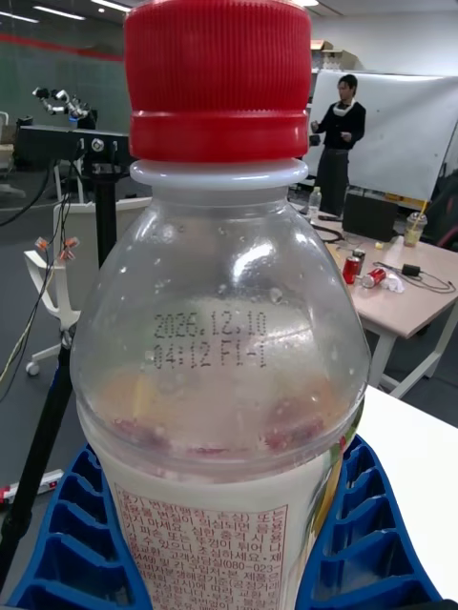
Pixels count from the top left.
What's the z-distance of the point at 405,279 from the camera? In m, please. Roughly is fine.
1.6 m
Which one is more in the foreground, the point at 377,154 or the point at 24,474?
The point at 24,474
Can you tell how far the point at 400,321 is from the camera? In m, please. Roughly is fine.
1.2 m
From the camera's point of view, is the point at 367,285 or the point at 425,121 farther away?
The point at 425,121
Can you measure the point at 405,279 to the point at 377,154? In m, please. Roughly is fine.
4.5 m
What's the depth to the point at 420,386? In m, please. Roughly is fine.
2.1 m
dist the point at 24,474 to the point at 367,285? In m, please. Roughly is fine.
1.3 m
